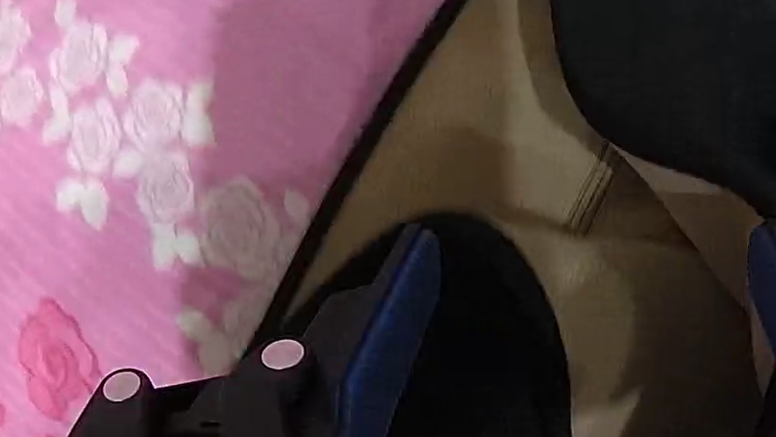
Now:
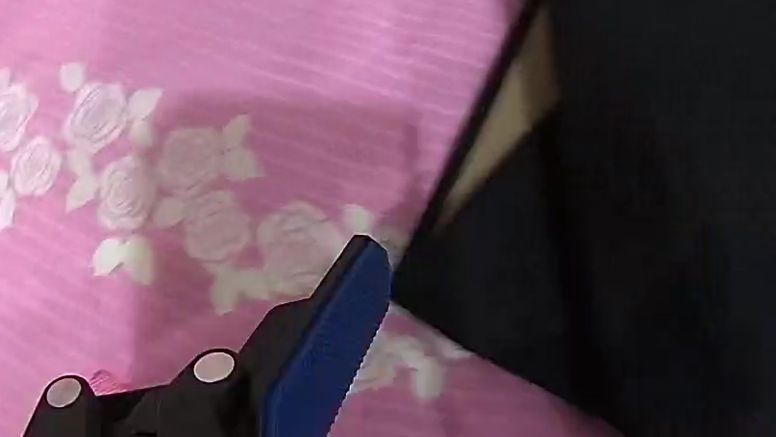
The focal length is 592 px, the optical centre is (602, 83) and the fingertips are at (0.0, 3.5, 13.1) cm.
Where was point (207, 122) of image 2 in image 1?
[176, 80]
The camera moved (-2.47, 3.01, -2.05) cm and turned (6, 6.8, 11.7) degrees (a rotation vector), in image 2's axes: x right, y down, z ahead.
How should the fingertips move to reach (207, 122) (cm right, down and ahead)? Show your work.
Same point in image 1: (176, 80)
Lens distortion: too large to triangulate
Estimated depth ≈ 15.1 cm
Right of the camera ≈ -12.1 cm
Down from the camera ≈ 1.2 cm
From the fingertips = (right, down, depth) - fingertips = (-12.1, 1.2, 15.1) - (0.0, 3.5, 13.1) = (-12.1, -2.3, 2.0) cm
Would the fingertips close on that exact spot? no
